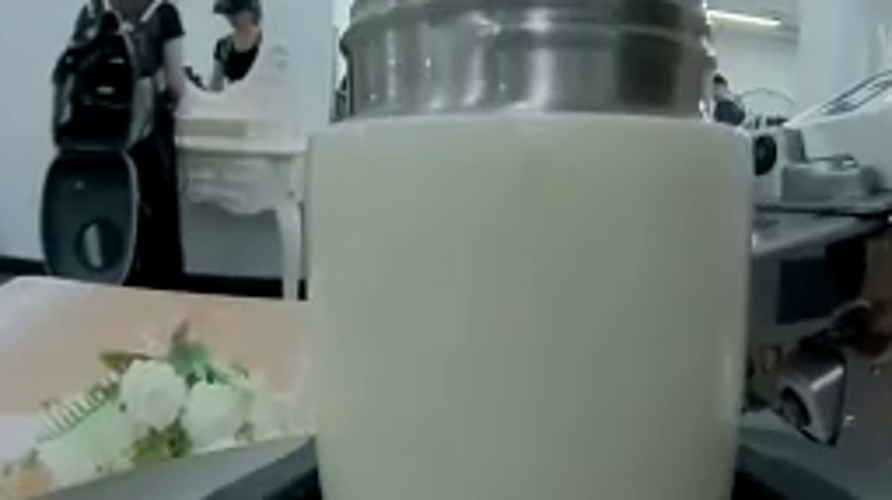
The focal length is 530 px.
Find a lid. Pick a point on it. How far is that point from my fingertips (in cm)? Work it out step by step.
Where the fingertips would meet: at (555, 417), depth ~ 11.0 cm
Lid: at (480, 12), depth ~ 8.2 cm
Forward = object depth - fingertip depth = 8.2 - 11.0 = -2.8 cm
Right of the fingertips ~ -1.4 cm
Down from the fingertips ~ -8.0 cm
Straight-line distance = sqrt(forward**2 + right**2 + down**2) = sqrt((-2.8)**2 + (-1.4)**2 + (-8.0)**2) = 8.6 cm
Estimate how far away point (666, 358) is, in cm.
8.2
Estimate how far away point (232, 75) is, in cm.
216.8
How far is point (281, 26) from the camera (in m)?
2.22
